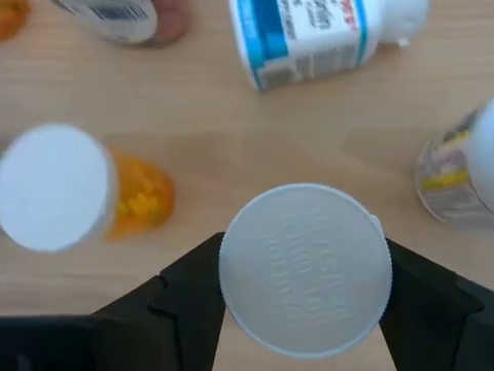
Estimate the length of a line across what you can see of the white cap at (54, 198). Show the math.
True span ≈ 4.6 cm
Opposite edges: (54, 125), (54, 250)
Span in the image = 250 - 125 = 125 px
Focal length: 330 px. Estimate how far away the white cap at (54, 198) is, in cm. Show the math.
Distance = focal length * true span / span in the image = 330 * 4.6 / 125 = 12.1 cm
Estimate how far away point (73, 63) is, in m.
0.200
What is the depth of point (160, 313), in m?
0.057
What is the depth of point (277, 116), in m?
0.178
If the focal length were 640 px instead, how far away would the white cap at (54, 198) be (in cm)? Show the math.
Distance = focal length * true span / span in the image = 640 * 4.6 / 125 = 23.6 cm
